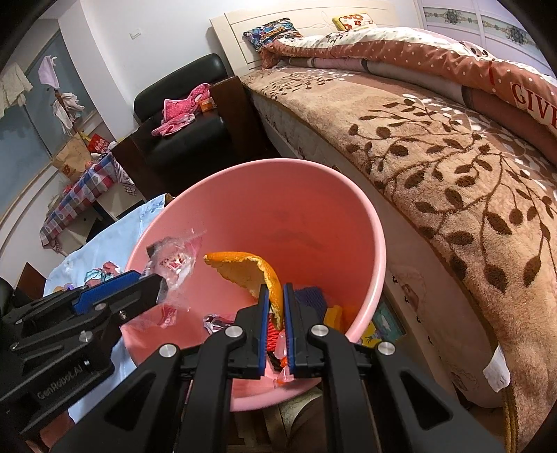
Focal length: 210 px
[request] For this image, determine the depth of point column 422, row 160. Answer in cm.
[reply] ~18.0 centimeters
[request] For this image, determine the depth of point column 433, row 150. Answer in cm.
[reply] ~17.7 centimeters
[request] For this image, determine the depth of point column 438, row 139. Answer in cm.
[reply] ~18.1 centimeters
